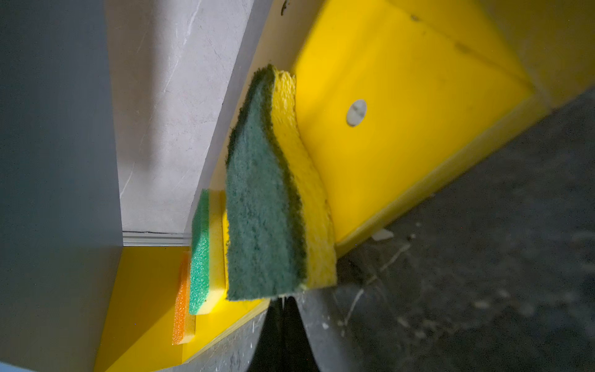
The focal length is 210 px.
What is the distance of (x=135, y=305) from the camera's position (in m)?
0.368

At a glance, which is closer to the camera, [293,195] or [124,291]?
[293,195]

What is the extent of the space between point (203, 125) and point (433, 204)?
1.533ft

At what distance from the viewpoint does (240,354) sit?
0.176m

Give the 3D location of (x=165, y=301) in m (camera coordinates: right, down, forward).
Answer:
(-0.223, 0.202, 0.392)

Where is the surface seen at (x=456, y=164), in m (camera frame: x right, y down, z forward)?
(0.045, -0.005, 0.055)

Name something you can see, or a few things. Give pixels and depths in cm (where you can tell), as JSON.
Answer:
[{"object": "shelf", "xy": [402, 129], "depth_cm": 6.4}, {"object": "dark-green sponge", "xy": [264, 209]}]

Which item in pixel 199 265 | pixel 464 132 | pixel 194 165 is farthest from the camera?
pixel 194 165

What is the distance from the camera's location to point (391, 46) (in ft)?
0.229

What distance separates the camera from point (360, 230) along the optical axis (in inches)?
2.94

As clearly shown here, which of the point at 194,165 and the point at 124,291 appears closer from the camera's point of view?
the point at 124,291

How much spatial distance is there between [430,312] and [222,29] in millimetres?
405

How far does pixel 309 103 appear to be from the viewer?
109 millimetres

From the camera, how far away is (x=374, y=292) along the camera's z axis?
7.8cm

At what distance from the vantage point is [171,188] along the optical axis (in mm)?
584

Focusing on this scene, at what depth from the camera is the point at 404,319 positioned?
0.068 metres

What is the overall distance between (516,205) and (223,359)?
0.254 metres

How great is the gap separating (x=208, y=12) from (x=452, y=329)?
41.1 centimetres
